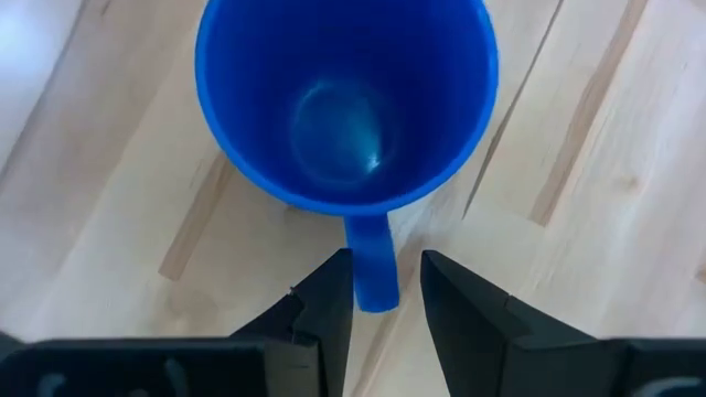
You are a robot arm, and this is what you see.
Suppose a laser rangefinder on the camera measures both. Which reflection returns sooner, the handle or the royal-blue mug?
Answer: the handle
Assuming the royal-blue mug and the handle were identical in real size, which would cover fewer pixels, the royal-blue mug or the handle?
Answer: the royal-blue mug
